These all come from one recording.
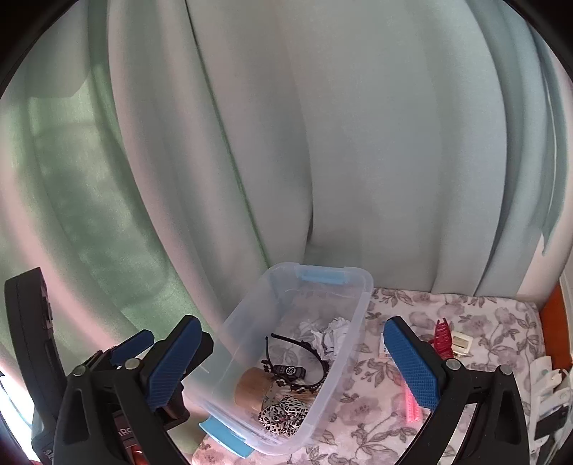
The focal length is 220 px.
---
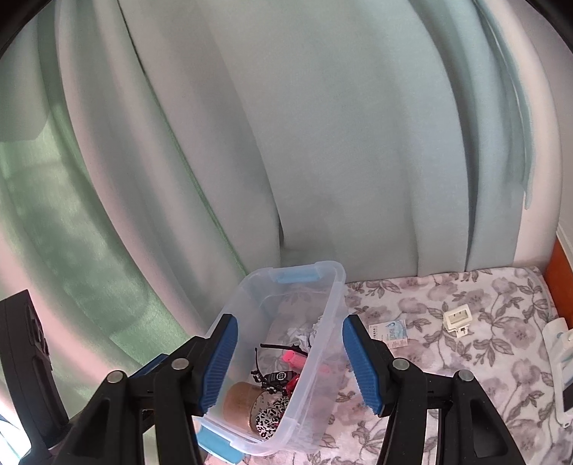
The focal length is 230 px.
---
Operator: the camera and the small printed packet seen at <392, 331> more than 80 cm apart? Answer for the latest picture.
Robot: no
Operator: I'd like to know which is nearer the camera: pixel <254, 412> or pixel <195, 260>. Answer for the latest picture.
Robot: pixel <254, 412>
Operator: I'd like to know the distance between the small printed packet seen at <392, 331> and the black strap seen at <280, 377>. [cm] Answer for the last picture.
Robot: ~21.7 cm
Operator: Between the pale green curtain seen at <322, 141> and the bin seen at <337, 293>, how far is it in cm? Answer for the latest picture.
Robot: ~22.1 cm
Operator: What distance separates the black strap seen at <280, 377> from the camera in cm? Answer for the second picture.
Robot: ~36.2 cm
